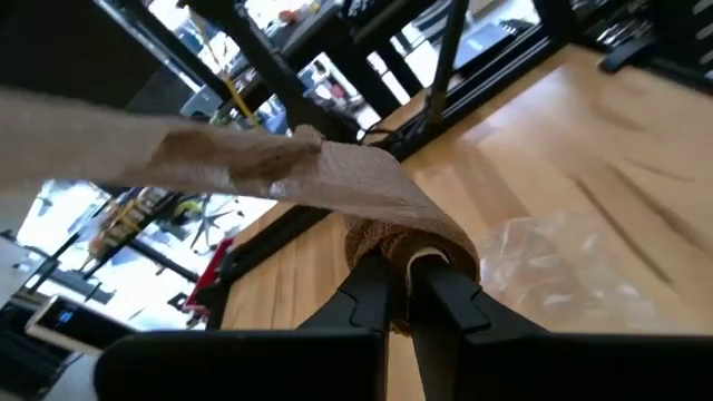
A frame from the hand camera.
Depth ordering question: the point at x=38, y=266 in front of the point at x=615, y=58 relative to the camera?
No.
Is the point at x=635, y=183 located more distant from the camera compared to the point at x=152, y=314?
No.
I'd like the distance from the camera to the point at x=75, y=279. (Unit: m) No need to be exact. Just the number.
4.0
Work out how far the point at x=155, y=300 is from the camera's viewpoint. (Unit: m) No need to be exact. Just the number.
3.4
Estimate how far from the lens the point at x=636, y=125 is. (Unit: m) No need to be exact. Just the number.
0.4
